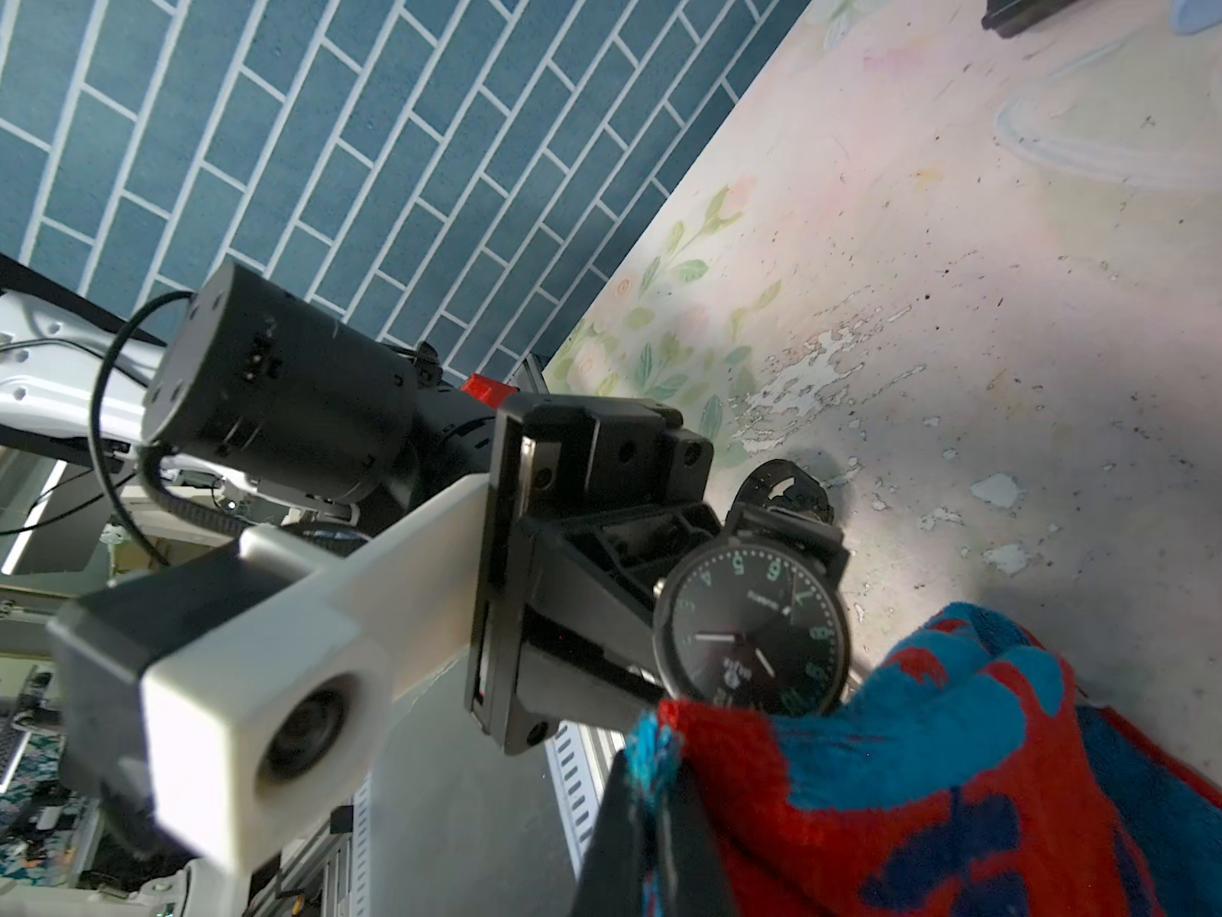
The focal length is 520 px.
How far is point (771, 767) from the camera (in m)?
0.08
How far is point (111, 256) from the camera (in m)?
0.50
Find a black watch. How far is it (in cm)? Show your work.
Pixel: (750, 625)
Opposite edges: (657, 592), (848, 623)
Size in pixels = √((848 - 657)² + (623 - 592)²) = 193 px
Actual size ≈ 3.9 cm
Distance = focal length · actual size / size in pixels = 520 · 3.9 / 193 = 10.5 cm
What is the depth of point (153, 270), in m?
0.52
